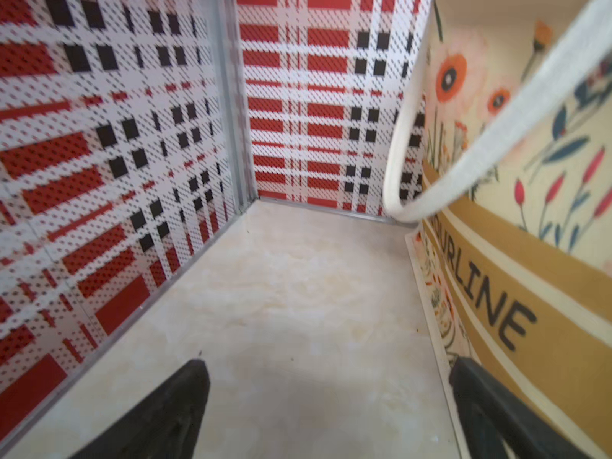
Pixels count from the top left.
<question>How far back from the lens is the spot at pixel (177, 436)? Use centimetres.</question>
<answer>Around 9 centimetres.</answer>
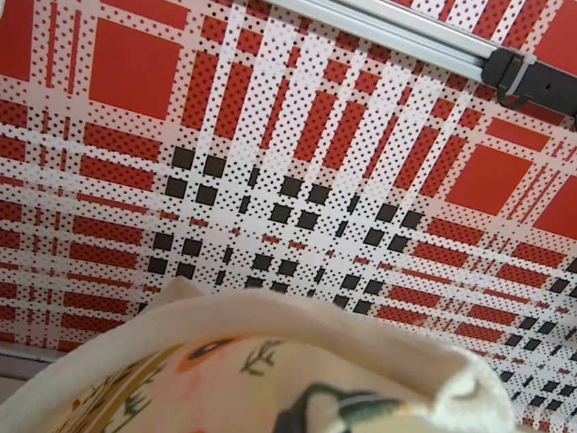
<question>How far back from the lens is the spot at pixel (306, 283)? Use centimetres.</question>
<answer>Around 55 centimetres.</answer>
